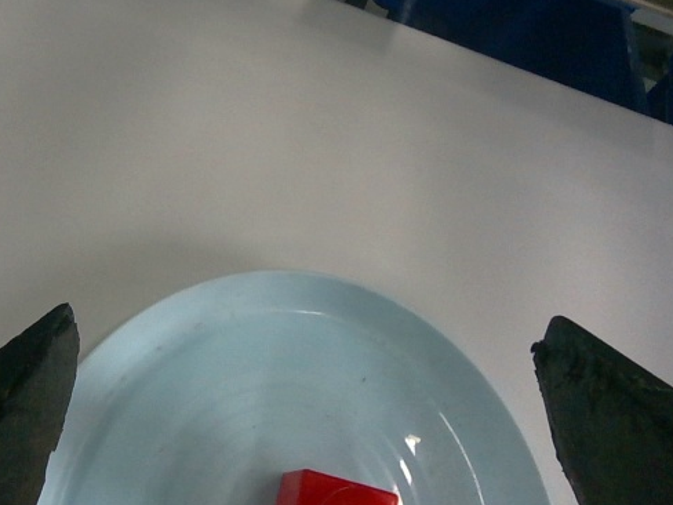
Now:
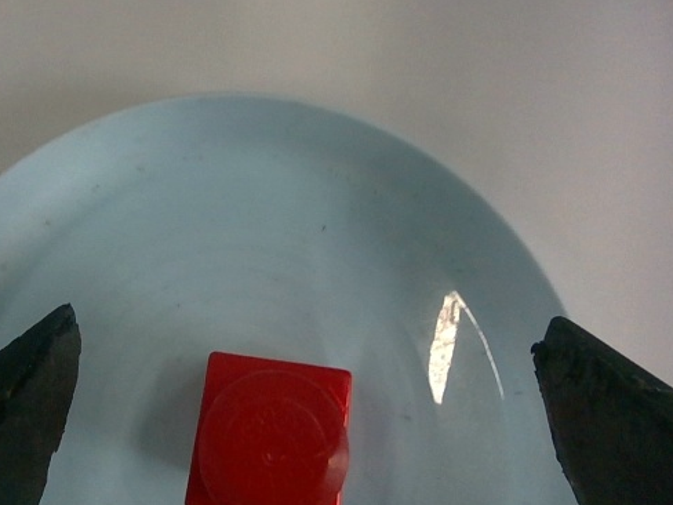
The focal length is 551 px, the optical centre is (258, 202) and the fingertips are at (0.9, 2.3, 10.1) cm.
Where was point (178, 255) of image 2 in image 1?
[256, 387]
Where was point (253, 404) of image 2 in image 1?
out of view
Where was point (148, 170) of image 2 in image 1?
[239, 318]
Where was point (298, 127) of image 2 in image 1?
[354, 303]
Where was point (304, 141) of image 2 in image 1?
[356, 313]
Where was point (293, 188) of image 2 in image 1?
[343, 346]
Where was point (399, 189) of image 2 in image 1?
[421, 358]
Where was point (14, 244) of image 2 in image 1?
[134, 362]
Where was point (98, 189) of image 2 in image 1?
[199, 327]
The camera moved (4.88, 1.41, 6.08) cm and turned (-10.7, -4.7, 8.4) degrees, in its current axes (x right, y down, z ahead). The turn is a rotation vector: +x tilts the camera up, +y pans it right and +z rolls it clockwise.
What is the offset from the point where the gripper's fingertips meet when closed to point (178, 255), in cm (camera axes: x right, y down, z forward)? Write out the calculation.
In image 1: (256, 387)
Lens distortion: small
Without the rotation = (256, 387) rotated by (10.7, 4.7, -8.4) degrees = (319, 274)
Shift in x = 319 - 178 = 141 px
Pixels from centre = 319 - 258 = 61 px
Depth = (focal length · move right - pixels from centre · move ahead) / shift = (551 · 4.88 - 61 · 6.08) / 141 = (2688.88 - 370.88) / 141 = 2318 / 141 = 16.4 cm
Right of the camera = (x - centre x) · depth / focal length = (178 - 258) · 16.4 / 551 = -2.4 cm
Down from the camera = (y - centre y) · depth / focal length = (255 - 202) · 16.4 / 551 = 1.6 cm
From the fingertips = (right, down, depth) - fingertips = (-2.4, 1.6, 16.4) - (0.9, 2.3, 10.1) = (-3.3, -0.7, 6.3) cm
Between the fingers? no
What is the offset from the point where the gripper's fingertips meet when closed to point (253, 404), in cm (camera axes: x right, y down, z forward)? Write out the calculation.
In image 1: out of view, so can't triangulate
Depth by eye ≈ 10.0 cm
Right of the camera = (x - centre x) · depth / focal length = (253 - 258) · 10.0 / 551 = -0.1 cm
Down from the camera = (y - centre y) · depth / focal length = (404 - 202) · 10.0 / 551 = 3.7 cm
From the fingertips = (right, down, depth) - fingertips = (-0.1, 3.7, 10.0) - (0.9, 2.3, 10.1) = (-1.0, 1.4, -0.1) cm
Between the fingers? maybe
